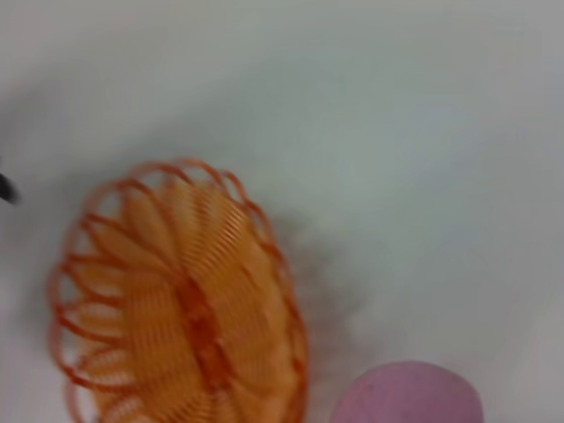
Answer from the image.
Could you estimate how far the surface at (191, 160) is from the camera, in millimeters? Roughly 356mm.
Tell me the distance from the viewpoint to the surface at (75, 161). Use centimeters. Its depth is about 38.8cm.
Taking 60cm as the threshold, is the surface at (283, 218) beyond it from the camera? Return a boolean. false
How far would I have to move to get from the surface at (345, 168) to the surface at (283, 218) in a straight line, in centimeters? I'd say 4.8cm.
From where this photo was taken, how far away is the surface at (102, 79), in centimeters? I'd say 42.2cm.
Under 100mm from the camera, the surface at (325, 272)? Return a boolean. false
